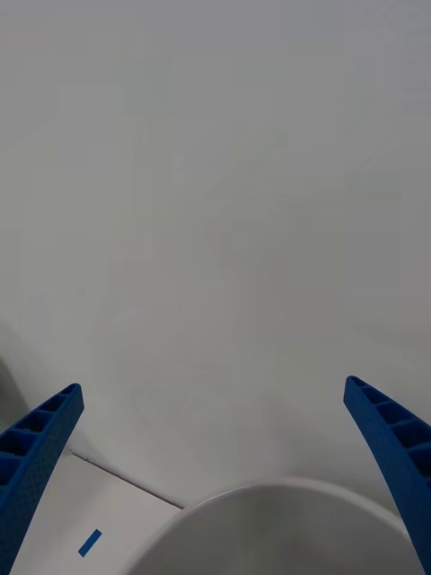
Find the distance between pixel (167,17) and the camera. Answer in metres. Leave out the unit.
0.204
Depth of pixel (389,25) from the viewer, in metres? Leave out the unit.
0.155
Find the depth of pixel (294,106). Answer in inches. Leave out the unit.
7.4
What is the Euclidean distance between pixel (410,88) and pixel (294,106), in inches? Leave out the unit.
2.2
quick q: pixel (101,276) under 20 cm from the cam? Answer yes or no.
no
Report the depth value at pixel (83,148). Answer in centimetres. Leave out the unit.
28.8
